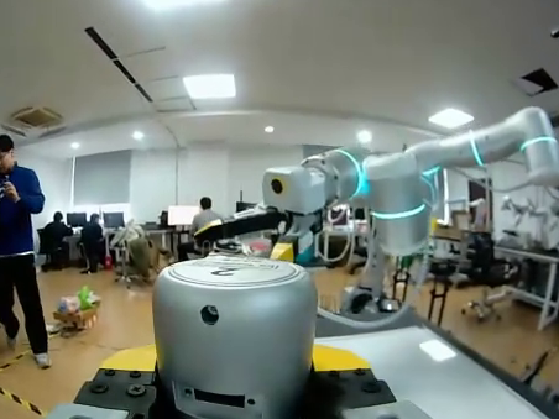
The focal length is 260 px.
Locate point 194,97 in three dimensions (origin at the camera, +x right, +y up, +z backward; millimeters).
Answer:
(-1074, 1535, -3147)

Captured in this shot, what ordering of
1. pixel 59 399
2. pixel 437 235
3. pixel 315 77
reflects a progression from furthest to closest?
pixel 437 235 > pixel 315 77 > pixel 59 399

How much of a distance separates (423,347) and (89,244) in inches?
203.53

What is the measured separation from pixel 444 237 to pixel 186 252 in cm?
424.7

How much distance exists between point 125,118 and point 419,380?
443.8cm

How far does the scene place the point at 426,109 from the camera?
3.35 meters

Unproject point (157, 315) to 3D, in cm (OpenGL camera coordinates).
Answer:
(-3.6, -3.2, -6.7)

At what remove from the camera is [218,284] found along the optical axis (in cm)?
6.3

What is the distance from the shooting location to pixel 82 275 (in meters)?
3.48

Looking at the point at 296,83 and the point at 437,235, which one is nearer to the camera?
the point at 296,83

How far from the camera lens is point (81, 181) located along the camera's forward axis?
4.16 m

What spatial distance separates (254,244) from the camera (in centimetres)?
168.8

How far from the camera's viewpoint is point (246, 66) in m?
2.56

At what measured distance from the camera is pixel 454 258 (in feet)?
5.82

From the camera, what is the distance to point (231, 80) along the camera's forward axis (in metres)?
2.85

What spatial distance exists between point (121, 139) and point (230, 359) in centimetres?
515.5

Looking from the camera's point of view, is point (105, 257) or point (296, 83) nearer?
point (296, 83)
